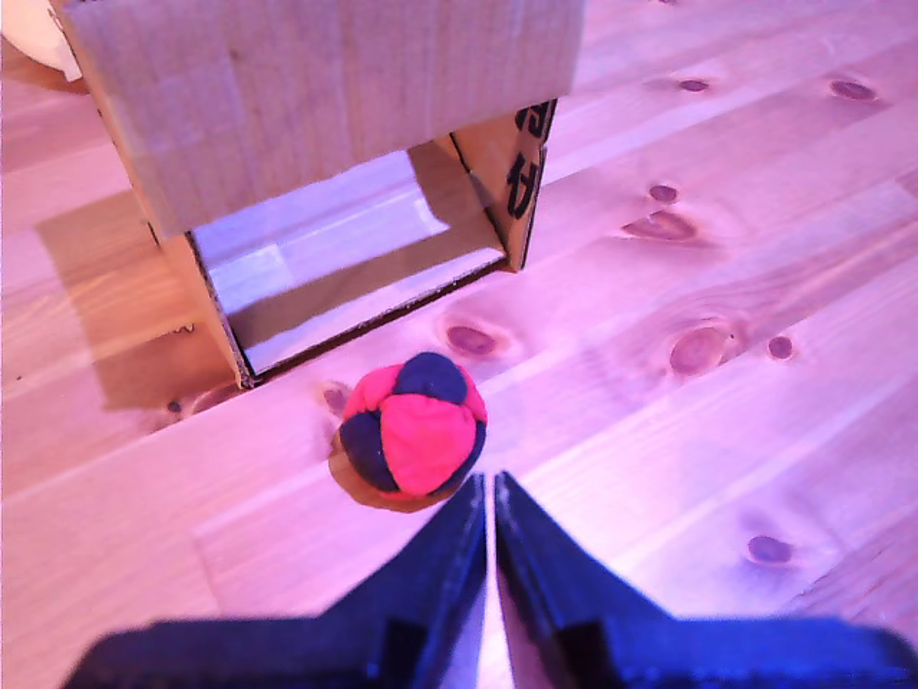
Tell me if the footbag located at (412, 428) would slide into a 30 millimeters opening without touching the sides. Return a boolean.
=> false
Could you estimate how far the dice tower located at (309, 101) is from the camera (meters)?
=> 0.187 meters
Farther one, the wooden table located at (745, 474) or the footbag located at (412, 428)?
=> the wooden table
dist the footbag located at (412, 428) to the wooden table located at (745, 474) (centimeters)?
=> 14.6 centimeters
